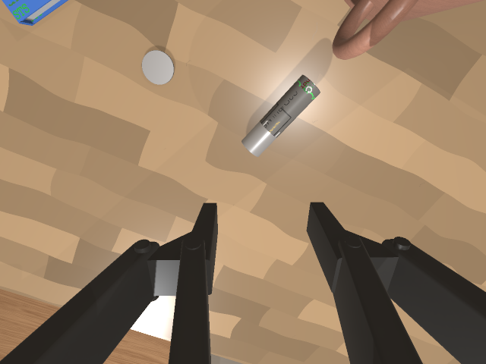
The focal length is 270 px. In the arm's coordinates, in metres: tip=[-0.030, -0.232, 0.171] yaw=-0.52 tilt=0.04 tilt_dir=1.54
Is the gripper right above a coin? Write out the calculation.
Coin: at (158, 67)
Spot straight below the gripper: (253, 149)
Error right in the picture ≈ -0.068 m
Error up in the picture ≈ 0.057 m
Picture right, in the arm's axes = (cos(yaw), sin(yaw)) = (cos(-0.52), sin(-0.52)) = (0.868, -0.497)
Picture up, in the arm's axes = (-sin(yaw), cos(yaw)) = (0.497, 0.868)
Move = error right · picture right + error up · picture up = -0.068 · (0.868, -0.497) + 0.057 · (0.497, 0.868) = (-0.031, 0.083) m
Target = tip + move = (-0.030, -0.232) + (-0.031, 0.083) = (-0.061, -0.149) m
Length of the move = √((-0.031)² + 0.083²) = 0.089 m
Lined up (within 0.02 m)? 0.089 ≥ 0.02, so no
